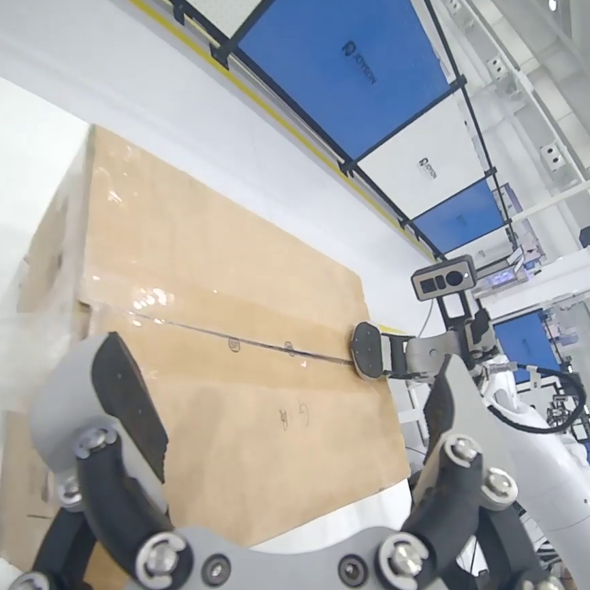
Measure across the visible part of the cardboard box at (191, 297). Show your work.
True size ≈ 29.0 cm
Edges: (82, 148), (343, 505)
Apparent size = √((343 − 82)² + (505 − 148)²) = 442 px
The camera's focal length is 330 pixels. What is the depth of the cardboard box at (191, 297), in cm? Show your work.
Distance from the camera = focal length × true size / apparent size = 330 × 29.0 / 442 = 21.7 cm
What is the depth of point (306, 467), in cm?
22.8
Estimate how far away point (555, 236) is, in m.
6.080
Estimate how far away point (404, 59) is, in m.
2.133
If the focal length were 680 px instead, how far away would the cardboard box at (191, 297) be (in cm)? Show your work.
Distance from the camera = focal length × true size / apparent size = 680 × 29.0 / 442 = 44.6 cm
